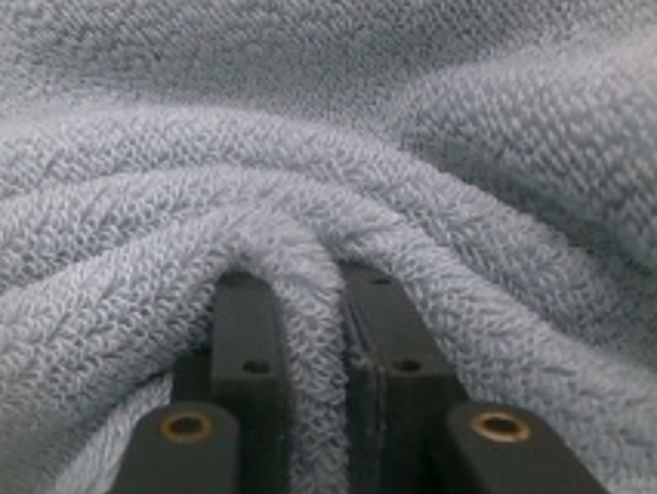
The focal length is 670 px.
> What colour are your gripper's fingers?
My gripper's fingers are black.
> The towel at (208, 97) — depth?
Estimated at 6.1 inches.
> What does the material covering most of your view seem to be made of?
Looped terry fabric
> Camera distance of the surface at (510, 492)?
The depth is 2.6 inches.
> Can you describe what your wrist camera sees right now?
A light grey-blue, looped cloth that looks like a towel fills the view, bunched into soft, curving folds. At the bottom, my two dark gripper fingers have a fold of it between them.
